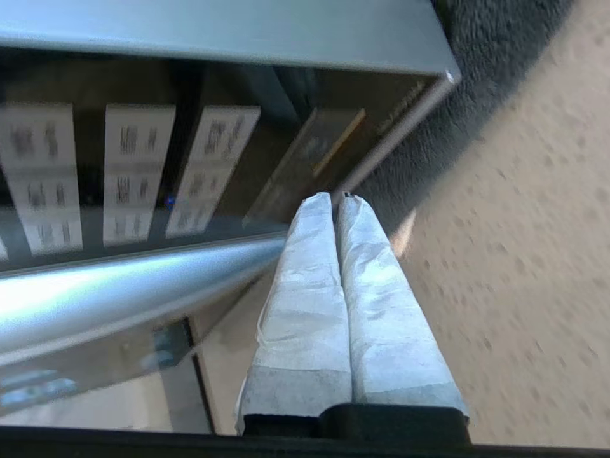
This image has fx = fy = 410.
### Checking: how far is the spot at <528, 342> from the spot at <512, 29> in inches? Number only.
4.1

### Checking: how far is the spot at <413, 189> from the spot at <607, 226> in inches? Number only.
2.7

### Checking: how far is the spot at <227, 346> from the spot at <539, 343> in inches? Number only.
12.3

